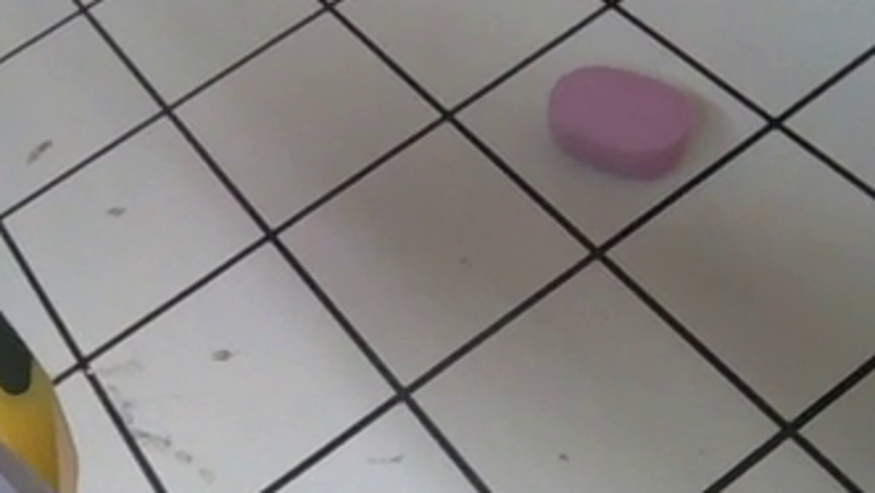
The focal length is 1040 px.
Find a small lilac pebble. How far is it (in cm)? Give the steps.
Pixel: (623, 122)
Edge pixels: (552, 98), (689, 144)
Size in pixels = √((689 − 552)² + (144 − 98)²) = 145 px
Real size ≈ 6.0 cm
Distance from the camera = focal length × real size ÷ size in pixels = 1040 × 6.0 ÷ 145 = 43.0 cm
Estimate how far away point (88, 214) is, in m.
0.499
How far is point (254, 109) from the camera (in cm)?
51.3
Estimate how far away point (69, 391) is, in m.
0.446
